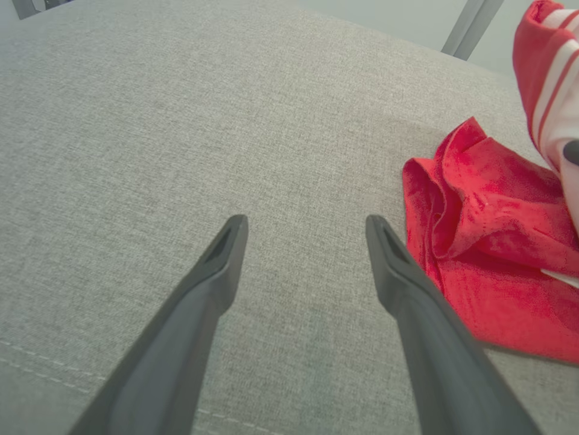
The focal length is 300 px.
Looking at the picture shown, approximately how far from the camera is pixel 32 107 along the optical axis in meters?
0.180

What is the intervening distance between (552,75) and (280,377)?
194 mm

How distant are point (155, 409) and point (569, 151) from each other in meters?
0.190

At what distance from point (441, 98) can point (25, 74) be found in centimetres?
33.7

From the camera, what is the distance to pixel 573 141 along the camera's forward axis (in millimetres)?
131

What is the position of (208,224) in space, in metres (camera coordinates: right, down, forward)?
(-0.042, 0.003, 0.156)

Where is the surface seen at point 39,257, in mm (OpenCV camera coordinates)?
(-117, 19, 137)

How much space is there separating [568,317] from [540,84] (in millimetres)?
125

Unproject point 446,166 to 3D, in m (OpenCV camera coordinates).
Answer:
(0.095, -0.031, 0.171)

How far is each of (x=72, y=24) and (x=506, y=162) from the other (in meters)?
0.365

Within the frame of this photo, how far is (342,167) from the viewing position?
19.1 centimetres

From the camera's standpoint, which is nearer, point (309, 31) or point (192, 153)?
point (192, 153)

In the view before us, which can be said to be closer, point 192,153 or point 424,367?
point 424,367

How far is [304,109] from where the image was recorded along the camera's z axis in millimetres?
219

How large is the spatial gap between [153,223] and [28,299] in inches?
2.42

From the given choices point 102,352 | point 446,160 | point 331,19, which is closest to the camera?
point 102,352

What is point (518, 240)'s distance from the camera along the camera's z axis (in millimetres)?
142

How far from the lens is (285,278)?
0.489 ft

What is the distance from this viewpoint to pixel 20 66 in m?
0.202

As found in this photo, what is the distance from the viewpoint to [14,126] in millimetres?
170

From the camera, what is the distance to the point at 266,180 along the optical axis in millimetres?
176

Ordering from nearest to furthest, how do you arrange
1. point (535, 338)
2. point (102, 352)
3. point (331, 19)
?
point (102, 352)
point (535, 338)
point (331, 19)

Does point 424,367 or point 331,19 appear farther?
point 331,19
